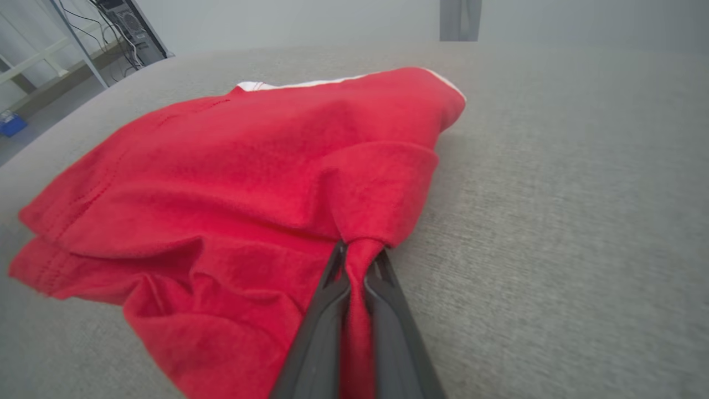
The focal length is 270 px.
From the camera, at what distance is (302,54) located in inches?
12.92

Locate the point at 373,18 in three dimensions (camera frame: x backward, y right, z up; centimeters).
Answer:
(-55.2, 4.2, 41.7)

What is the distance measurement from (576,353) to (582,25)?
1.832 ft

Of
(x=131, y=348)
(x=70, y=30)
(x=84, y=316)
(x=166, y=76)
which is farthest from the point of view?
(x=70, y=30)

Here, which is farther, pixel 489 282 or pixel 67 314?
pixel 67 314

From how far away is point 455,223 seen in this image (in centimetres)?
12.9

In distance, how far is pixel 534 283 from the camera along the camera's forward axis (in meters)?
0.11

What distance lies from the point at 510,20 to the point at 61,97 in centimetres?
263.4

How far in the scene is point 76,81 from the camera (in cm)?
181.0

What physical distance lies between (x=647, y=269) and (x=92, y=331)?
0.27 metres

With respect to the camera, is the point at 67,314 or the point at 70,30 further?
the point at 70,30

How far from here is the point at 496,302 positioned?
0.343 ft

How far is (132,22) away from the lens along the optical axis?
1.23m

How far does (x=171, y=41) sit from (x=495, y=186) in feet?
3.93

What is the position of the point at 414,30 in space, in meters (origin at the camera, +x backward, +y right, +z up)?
(-0.535, 0.122, 0.379)

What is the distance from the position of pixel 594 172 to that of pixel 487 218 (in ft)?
0.20

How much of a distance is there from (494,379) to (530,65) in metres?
0.23

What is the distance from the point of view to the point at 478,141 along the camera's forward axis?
160mm

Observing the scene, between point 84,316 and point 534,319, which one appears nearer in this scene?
point 534,319

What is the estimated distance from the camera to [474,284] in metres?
0.11

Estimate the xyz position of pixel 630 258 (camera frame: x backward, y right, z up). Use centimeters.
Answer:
(-10.3, 11.0, -1.5)

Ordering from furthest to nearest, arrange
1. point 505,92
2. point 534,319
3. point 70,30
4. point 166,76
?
point 70,30 > point 166,76 > point 505,92 > point 534,319

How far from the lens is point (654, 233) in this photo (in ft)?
0.35
